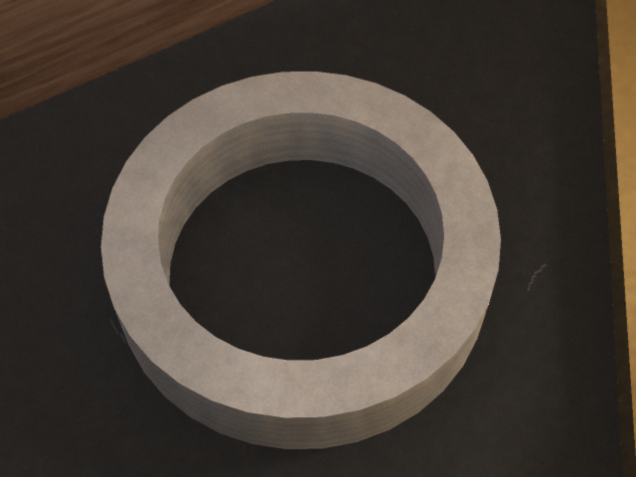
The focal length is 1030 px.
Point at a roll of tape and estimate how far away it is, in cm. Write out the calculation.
Location: (282, 133)
Edge pixels: (110, 195), (482, 319)
Size in pixels = √((482 - 110)² + (319 - 195)²) = 392 px
Real size ≈ 10.5 cm
Distance from the camera = focal length × real size / size in pixels = 1030 × 10.5 / 392 = 27.6 cm
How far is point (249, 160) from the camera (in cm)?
30.7
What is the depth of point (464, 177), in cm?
28.1
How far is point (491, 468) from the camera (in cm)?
26.6
